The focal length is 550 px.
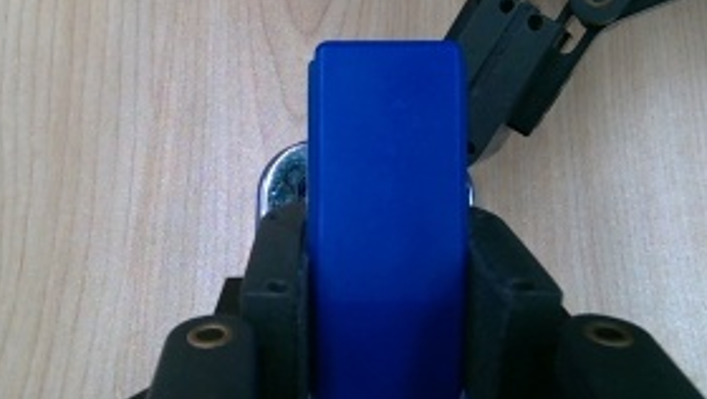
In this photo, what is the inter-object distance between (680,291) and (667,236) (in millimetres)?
15

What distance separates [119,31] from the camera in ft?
0.56

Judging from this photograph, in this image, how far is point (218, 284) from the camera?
146 millimetres

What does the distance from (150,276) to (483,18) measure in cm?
10.5

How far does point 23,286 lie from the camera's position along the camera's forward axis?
144 mm

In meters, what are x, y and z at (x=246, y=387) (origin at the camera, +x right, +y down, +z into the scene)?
(-0.011, 0.020, 0.056)

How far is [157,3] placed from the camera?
17.2 cm

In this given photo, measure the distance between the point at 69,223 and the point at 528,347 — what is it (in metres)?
0.13

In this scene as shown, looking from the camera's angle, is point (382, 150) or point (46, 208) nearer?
point (382, 150)

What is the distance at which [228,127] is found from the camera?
16.0cm

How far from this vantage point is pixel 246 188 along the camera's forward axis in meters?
0.15

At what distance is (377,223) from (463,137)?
0.053ft

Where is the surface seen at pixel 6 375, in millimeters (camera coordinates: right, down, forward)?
(-92, 46, 137)

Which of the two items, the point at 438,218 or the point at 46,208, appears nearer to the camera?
the point at 438,218

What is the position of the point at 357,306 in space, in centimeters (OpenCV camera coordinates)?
(0.0, 1.4, 7.1)

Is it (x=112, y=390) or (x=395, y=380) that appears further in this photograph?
(x=112, y=390)

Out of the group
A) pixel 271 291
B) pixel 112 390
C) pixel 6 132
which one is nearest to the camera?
pixel 271 291

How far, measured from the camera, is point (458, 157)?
73mm

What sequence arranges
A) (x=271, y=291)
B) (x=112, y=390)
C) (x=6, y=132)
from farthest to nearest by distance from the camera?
(x=6, y=132)
(x=112, y=390)
(x=271, y=291)

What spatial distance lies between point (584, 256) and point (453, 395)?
0.09 meters

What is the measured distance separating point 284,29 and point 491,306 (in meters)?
0.13

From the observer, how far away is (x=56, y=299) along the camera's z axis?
144 millimetres

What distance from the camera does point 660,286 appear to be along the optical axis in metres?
0.15
